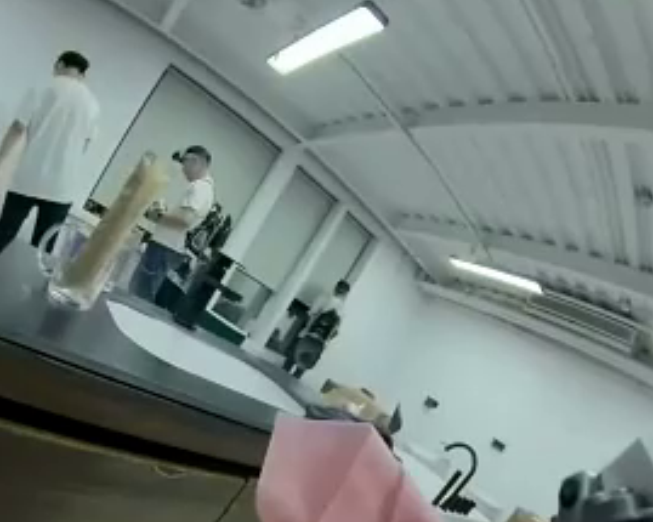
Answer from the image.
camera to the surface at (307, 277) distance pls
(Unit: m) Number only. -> 4.91
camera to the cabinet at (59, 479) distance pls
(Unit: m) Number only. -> 0.26
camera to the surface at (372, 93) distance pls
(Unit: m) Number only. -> 2.91
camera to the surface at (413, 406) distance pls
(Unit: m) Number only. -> 5.29
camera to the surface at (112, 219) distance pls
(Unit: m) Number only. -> 0.38
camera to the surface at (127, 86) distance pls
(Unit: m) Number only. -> 3.21
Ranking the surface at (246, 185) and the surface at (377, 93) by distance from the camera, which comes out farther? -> surface at (246, 185)
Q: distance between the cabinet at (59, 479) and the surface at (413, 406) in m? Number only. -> 5.61
